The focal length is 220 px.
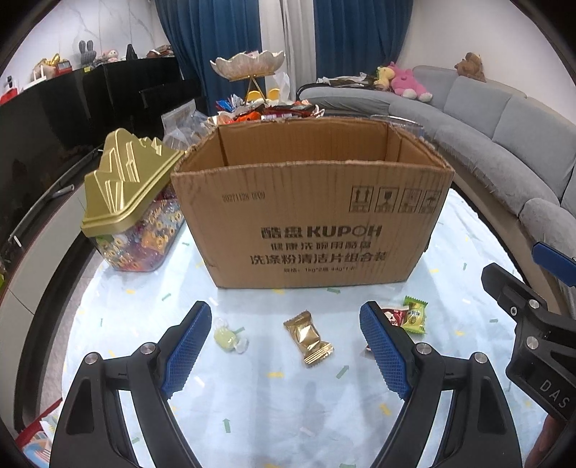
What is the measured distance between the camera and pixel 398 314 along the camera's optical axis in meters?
0.20

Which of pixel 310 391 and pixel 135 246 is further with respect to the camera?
pixel 135 246

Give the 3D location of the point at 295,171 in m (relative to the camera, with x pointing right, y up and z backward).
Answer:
(0.007, 0.049, -0.144)

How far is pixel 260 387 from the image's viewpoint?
172 millimetres

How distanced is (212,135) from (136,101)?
5.021ft

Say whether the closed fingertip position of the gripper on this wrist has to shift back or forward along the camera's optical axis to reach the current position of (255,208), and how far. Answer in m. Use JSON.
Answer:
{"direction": "forward", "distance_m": 0.036}

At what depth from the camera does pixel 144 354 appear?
0.06 meters

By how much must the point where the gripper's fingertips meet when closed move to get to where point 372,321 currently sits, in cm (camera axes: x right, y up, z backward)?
(4.2, -0.2, 3.4)

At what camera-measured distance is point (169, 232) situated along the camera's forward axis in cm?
31.0

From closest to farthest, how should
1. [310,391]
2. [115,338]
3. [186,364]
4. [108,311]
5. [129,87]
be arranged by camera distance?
[186,364], [310,391], [115,338], [108,311], [129,87]

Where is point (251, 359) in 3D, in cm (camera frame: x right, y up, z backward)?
(-3.3, -11.1, -19.3)

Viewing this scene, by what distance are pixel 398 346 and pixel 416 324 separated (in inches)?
6.10

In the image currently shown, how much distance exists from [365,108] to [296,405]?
1947mm

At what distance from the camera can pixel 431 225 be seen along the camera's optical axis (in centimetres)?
17.3

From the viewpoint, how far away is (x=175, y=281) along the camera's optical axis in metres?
0.27

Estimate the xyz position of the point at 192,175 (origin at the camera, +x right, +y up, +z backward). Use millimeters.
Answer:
(-68, 51, -146)

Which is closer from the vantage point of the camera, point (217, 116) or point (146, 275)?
point (146, 275)

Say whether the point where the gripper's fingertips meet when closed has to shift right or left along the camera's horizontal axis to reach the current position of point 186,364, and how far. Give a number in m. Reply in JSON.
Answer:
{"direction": "left", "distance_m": 0.041}

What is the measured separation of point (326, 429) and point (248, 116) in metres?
0.53

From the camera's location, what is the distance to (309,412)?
0.501 ft

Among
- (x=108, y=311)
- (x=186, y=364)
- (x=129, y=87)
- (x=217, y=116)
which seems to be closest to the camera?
(x=186, y=364)

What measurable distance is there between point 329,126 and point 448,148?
1.06m

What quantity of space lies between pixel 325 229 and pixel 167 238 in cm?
24.5

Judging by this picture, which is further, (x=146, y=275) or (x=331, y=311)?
(x=146, y=275)

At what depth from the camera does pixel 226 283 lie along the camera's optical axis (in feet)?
0.79

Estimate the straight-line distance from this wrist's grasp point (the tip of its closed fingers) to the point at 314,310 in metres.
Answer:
0.11

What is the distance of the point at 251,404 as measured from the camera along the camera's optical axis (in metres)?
0.16
